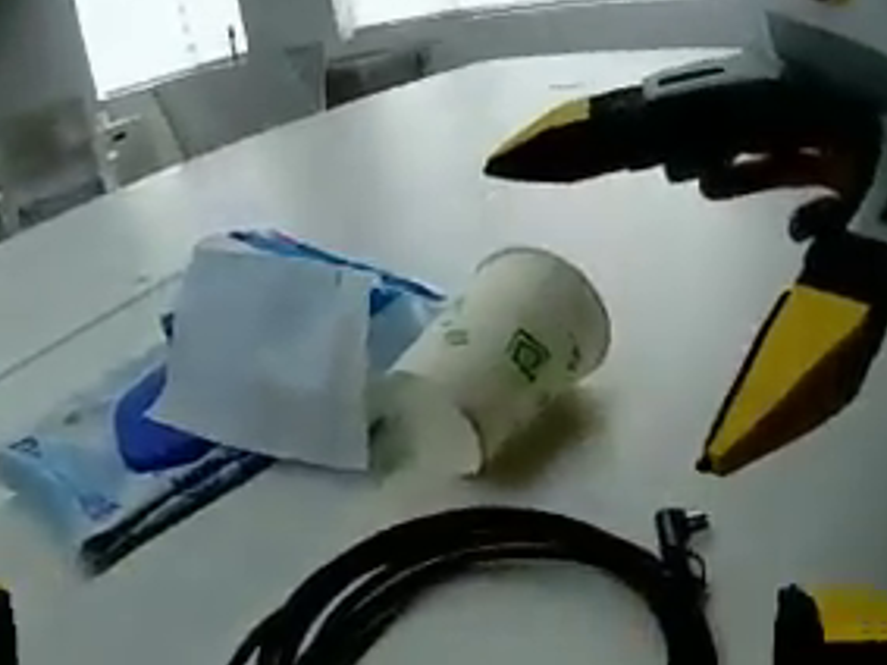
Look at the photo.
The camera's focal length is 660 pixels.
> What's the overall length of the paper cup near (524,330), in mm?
101 millimetres.
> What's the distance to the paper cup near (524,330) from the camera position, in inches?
10.0 inches.
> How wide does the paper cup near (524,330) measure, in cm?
5.6 centimetres.
